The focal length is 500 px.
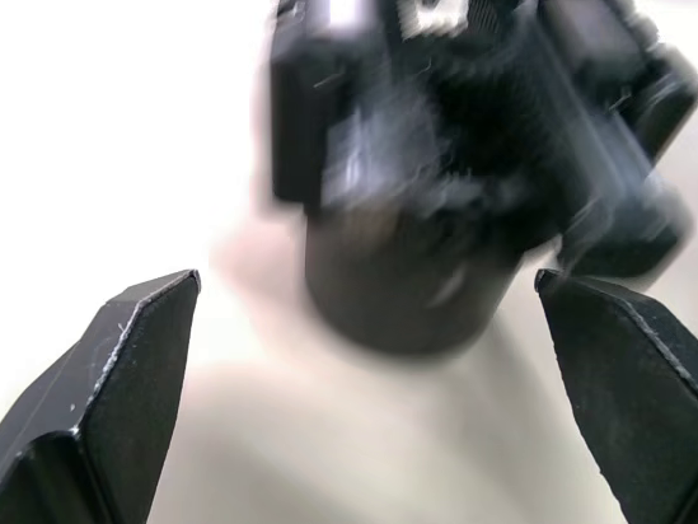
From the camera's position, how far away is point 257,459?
0.097 m

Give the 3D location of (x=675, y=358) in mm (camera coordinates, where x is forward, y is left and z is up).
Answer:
(67, -43, -13)

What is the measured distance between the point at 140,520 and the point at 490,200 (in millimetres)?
67

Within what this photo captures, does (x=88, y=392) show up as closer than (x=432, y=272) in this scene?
Yes

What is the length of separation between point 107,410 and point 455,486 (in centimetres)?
6.7

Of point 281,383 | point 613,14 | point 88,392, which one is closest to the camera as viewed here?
point 88,392

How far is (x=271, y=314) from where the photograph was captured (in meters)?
0.122

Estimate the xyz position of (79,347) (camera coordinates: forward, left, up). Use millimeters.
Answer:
(66, 36, -12)

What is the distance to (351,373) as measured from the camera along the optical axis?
114 millimetres

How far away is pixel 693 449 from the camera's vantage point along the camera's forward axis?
0.207 feet

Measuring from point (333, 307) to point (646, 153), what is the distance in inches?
2.60

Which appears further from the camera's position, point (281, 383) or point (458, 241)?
point (281, 383)

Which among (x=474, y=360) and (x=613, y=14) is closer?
(x=613, y=14)

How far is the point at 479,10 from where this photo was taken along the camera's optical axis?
8.7 cm

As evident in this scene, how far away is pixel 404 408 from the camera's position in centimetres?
10.9

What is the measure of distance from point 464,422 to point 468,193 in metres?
0.057

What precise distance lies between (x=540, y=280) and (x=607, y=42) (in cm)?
4.5

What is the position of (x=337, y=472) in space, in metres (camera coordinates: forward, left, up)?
(0.098, 0.002, -0.041)

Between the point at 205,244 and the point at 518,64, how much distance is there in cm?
9.0

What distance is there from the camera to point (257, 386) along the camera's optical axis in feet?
0.355

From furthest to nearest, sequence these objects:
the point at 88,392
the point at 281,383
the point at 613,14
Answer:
the point at 281,383
the point at 613,14
the point at 88,392

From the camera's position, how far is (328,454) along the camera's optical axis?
0.100m

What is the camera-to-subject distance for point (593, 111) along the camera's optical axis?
0.231 ft
